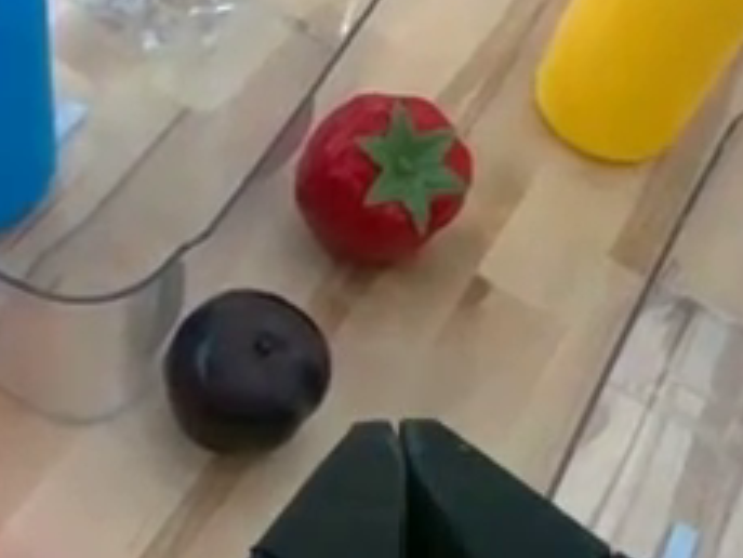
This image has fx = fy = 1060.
Tell me if the dark fruit at column 248, row 351 would slide into a 3.3 centimetres opening without touching the sides. (Y/N) Answer: N.
Give me the range from the camera to the dark fruit at column 248, row 351. Answer: Around 34.9 centimetres.
